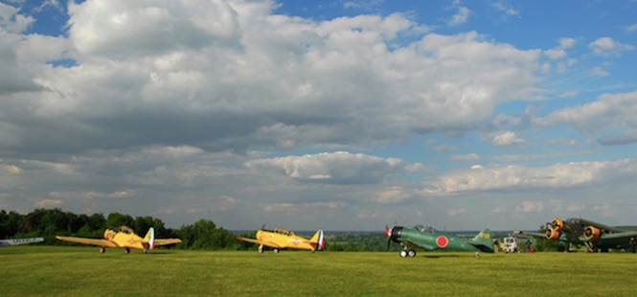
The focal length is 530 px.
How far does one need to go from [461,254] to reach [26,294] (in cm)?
2637

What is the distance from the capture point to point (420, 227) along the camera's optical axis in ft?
99.5

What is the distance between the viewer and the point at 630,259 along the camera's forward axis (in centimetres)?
2833

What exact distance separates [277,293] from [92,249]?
32654mm

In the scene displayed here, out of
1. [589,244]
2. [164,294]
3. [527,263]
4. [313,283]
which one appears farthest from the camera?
[589,244]

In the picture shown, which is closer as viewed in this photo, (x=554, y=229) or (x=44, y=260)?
(x=44, y=260)

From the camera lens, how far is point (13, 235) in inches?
3014

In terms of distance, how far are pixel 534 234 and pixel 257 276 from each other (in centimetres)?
3508

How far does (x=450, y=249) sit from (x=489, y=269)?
8.82 m

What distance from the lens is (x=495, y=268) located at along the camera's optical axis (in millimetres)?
20922

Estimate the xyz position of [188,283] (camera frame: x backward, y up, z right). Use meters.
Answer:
(-15.30, -3.90, -3.77)

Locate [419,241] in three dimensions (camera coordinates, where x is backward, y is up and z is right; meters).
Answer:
(-29.80, -5.27, 5.67)

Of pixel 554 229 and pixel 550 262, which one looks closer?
pixel 550 262

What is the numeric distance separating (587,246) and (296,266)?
29.8m

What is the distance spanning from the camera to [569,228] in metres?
41.3

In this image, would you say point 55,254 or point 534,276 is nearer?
point 534,276

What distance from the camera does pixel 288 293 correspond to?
1302cm

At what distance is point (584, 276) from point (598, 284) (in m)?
2.49

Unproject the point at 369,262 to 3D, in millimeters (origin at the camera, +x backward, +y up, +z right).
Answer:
(-25250, -5424, 2426)

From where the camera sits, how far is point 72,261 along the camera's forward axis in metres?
24.3

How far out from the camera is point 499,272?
758 inches

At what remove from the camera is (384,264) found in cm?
2333

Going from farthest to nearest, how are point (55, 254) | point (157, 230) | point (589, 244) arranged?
1. point (157, 230)
2. point (589, 244)
3. point (55, 254)
